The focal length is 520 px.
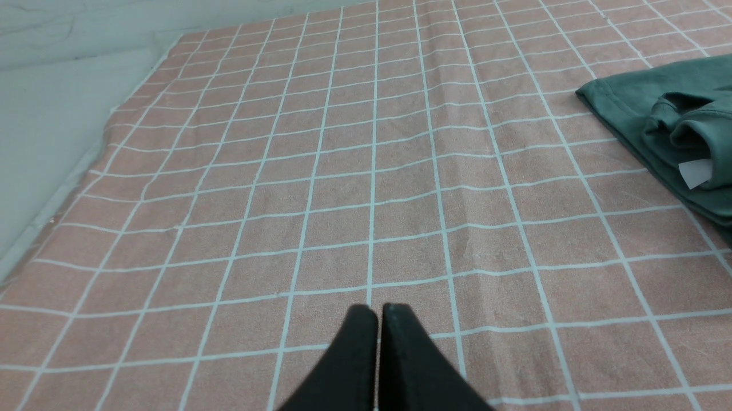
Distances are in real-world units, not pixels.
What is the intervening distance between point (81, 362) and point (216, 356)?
82 millimetres

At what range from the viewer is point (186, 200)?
0.404 m

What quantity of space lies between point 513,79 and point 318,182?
8.10 inches

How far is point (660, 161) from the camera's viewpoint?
33.1 cm

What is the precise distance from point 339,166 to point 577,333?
216 mm

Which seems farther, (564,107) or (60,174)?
(60,174)

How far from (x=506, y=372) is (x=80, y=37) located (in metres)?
0.777

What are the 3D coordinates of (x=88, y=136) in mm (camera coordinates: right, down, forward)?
(-290, -79, 540)

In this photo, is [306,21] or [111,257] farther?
[306,21]

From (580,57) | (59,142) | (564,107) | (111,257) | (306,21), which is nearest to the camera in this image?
(111,257)

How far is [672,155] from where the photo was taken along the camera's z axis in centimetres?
32.4

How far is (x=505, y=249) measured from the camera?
0.997 ft

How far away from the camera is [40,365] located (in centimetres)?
29.8

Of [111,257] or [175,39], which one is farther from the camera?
[175,39]

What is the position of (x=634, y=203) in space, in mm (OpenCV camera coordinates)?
(161, -5, 314)

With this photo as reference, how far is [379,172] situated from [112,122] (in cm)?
30.5

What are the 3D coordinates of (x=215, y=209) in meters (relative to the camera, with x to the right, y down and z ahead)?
(-0.114, -0.002, 0.387)

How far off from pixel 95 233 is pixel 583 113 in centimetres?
38.1

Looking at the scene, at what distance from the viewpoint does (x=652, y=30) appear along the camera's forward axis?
19.23 inches

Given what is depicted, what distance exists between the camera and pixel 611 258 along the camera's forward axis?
28.4 cm

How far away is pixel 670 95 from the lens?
1.166 ft

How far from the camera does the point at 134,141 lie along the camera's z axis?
492mm

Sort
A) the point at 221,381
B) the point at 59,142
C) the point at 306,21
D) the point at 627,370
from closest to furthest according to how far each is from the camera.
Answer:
the point at 627,370
the point at 221,381
the point at 59,142
the point at 306,21
